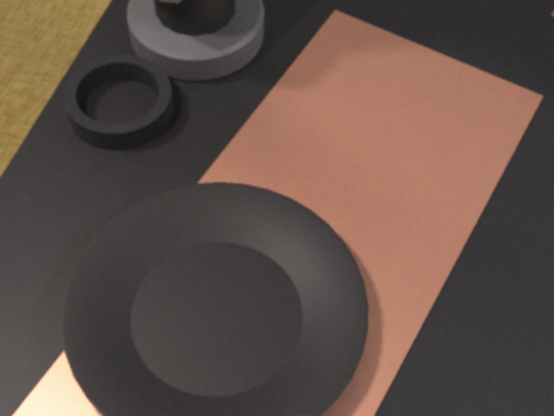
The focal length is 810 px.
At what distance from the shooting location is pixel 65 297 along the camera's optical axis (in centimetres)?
62.8

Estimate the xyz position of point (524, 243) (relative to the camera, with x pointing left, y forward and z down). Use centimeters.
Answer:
(-21.2, 69.5, 3.0)

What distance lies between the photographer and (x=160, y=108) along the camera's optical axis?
0.74m

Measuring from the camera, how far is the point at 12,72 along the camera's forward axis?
1.95m

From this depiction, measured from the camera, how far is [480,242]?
694 mm

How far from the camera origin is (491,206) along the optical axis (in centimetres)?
71.6

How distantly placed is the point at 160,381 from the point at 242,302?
0.09 metres

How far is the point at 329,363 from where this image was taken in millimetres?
610

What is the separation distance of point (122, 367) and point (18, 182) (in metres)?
0.21

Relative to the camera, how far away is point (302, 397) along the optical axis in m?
0.59

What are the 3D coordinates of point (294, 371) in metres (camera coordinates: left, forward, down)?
(-0.013, 0.613, 0.124)

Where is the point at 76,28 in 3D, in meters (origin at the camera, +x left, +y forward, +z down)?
(0.501, 2.039, -0.448)

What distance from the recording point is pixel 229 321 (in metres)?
0.64

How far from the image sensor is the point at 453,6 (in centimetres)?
86.1
